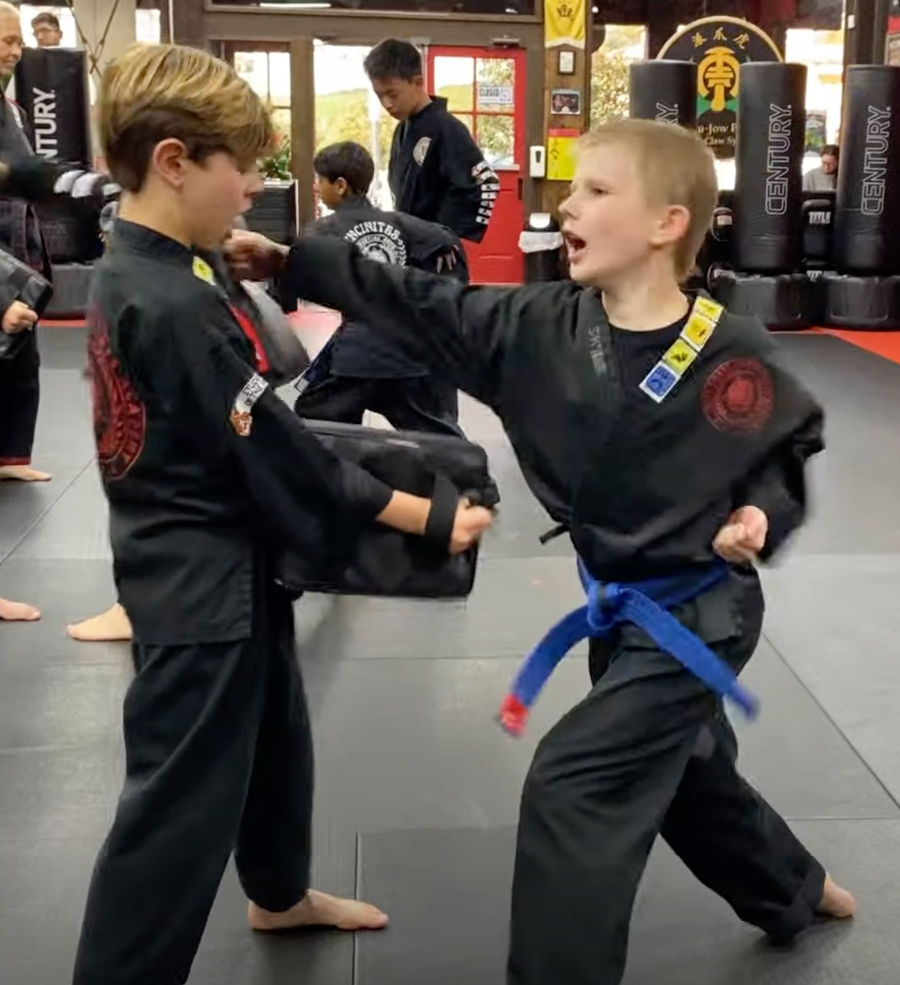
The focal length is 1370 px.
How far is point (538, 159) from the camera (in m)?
12.391
